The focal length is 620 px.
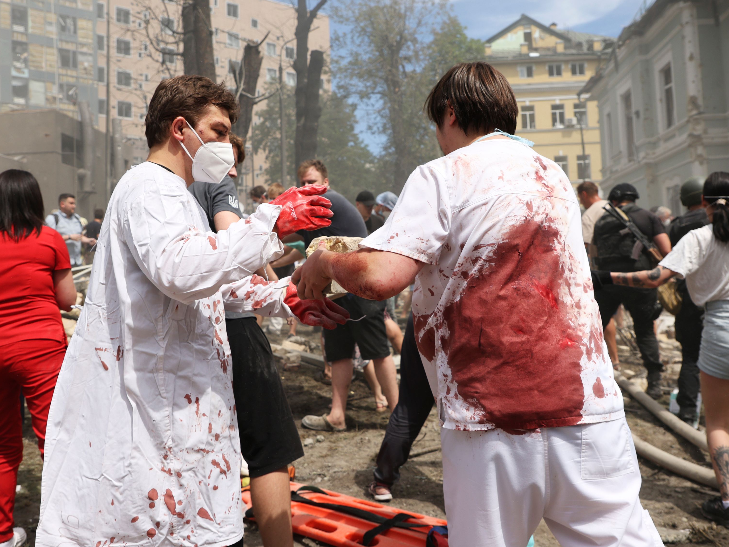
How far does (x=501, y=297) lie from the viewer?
1540 mm

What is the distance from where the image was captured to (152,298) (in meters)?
1.79

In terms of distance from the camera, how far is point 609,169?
27.2 m

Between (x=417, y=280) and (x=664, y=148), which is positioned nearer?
(x=417, y=280)

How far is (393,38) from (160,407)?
24736mm

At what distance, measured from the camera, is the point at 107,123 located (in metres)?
17.8

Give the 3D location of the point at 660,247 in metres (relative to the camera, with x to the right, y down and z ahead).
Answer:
(2.89, -0.25, 5.90)

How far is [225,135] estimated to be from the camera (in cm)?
205

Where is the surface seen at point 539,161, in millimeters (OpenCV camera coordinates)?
(474, -302, 1656)

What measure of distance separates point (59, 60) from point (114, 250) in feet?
70.3

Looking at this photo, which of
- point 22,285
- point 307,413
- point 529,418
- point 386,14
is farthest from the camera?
point 386,14

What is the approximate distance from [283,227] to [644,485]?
3310mm

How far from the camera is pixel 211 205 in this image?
296 cm

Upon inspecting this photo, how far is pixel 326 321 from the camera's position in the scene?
2.25 metres

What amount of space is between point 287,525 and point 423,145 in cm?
2594

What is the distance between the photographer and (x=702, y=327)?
5.14m

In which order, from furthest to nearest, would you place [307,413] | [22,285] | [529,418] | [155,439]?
[307,413] > [22,285] > [155,439] > [529,418]

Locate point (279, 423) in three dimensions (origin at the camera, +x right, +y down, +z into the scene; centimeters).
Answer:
(-33, 59, 241)

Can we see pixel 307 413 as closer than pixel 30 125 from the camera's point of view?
Yes

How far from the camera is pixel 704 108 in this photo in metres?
18.0

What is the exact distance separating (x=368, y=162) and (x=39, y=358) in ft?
105

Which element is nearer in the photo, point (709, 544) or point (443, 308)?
point (443, 308)

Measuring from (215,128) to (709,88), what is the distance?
1993cm
